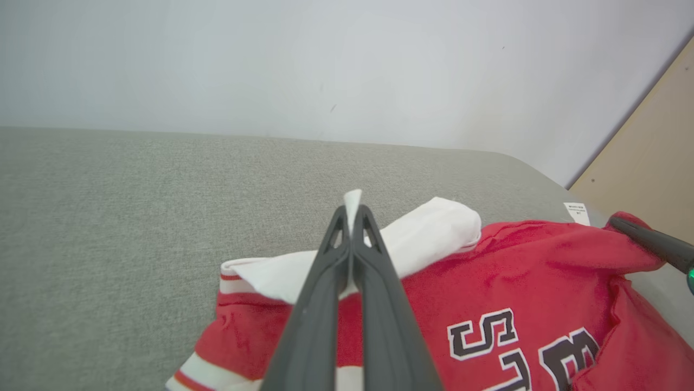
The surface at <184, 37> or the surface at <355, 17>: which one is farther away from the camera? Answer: the surface at <355, 17>
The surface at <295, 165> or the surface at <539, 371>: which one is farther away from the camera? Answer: the surface at <295, 165>
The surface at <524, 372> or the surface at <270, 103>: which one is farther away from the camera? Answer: the surface at <270, 103>
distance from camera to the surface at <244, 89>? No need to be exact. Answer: around 444 millimeters
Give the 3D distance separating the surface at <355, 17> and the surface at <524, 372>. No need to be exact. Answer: around 509 millimeters
